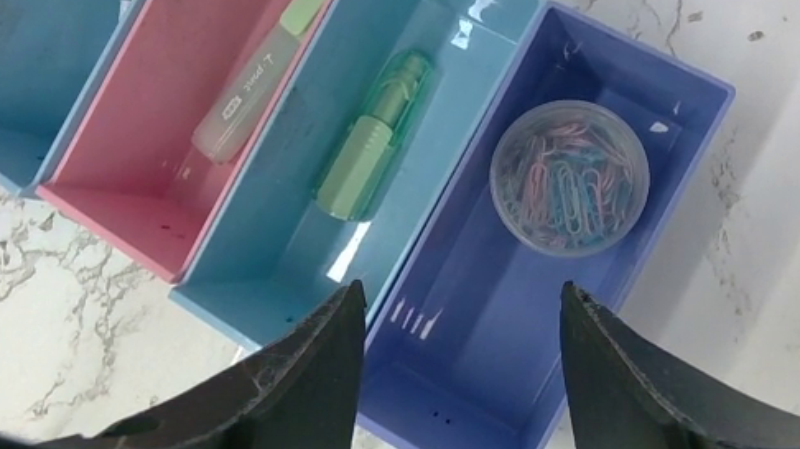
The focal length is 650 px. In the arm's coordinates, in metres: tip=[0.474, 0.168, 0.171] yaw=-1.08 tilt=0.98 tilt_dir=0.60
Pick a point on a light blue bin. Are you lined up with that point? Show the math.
Light blue bin: at (272, 257)
Spot straight below the gripper: (513, 295)
Gap right in the image ≈ -0.111 m
Gap up in the image ≈ 0.017 m
Image right, in the arm's axes = (cos(yaw), sin(yaw)) = (cos(-1.08), sin(-1.08)) = (0.471, -0.882)
Image up, in the arm's axes = (-sin(yaw), cos(yaw)) = (0.882, 0.471)
Move = gap right × image right + gap up × image up = -0.111 × (0.471, -0.882) + 0.017 × (0.882, 0.471) = (-0.037, 0.106) m
Goal = tip + move = (0.474, 0.168) + (-0.037, 0.106) = (0.437, 0.274) m
Distance to move = √((-0.037)² + 0.106²) = 0.112 m
Lined up (within 0.02 m)? 0.112 ≥ 0.02, so no
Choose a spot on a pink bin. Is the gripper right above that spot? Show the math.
Pink bin: at (134, 180)
Spot straight below the gripper: (513, 295)
Gap right in the image ≈ -0.174 m
Gap up in the image ≈ 0.053 m
Image right, in the arm's axes = (cos(yaw), sin(yaw)) = (cos(-1.08), sin(-1.08)) = (0.471, -0.882)
Image up, in the arm's axes = (-sin(yaw), cos(yaw)) = (0.882, 0.471)
Move = gap right × image right + gap up × image up = -0.174 × (0.471, -0.882) + 0.053 × (0.882, 0.471) = (-0.035, 0.178) m
Goal = tip + move = (0.474, 0.168) + (-0.035, 0.178) = (0.439, 0.346) m
Distance to move = √((-0.035)² + 0.178²) = 0.181 m
Lined up (within 0.02 m)? 0.181 ≥ 0.02, so no
